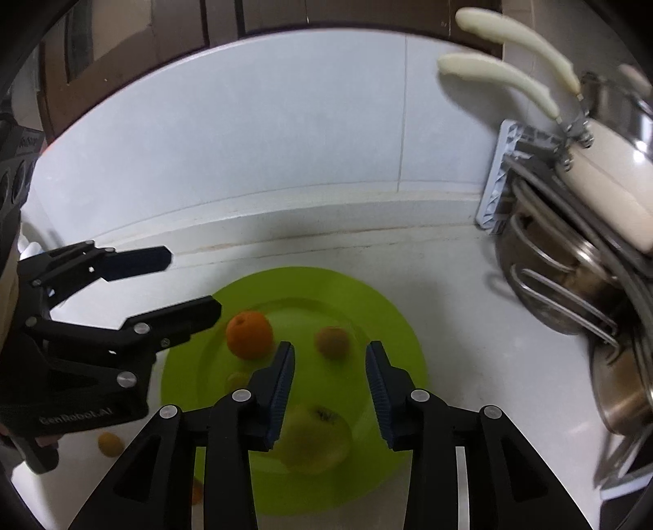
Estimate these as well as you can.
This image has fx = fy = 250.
In camera coordinates, the spot at (441, 109) has a depth of 0.214 m.
Between the spot at (471, 418) and the spot at (489, 380), the distance is 0.152 m.
Going straight from the spot at (476, 255) to the spot at (347, 281) covers 0.179 m.
The depth at the spot at (471, 418) is 0.065 m.
The image puts the spot at (199, 169) at a depth of 0.243 m.
